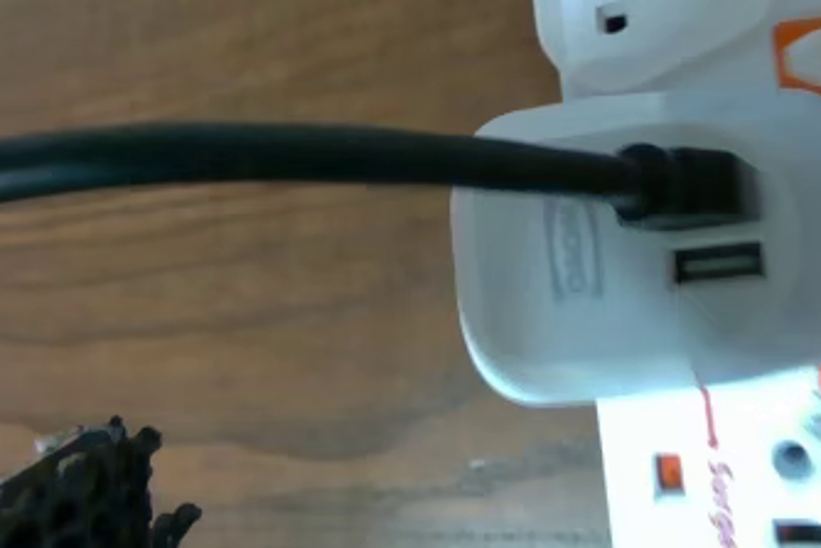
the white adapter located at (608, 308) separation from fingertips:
34 millimeters
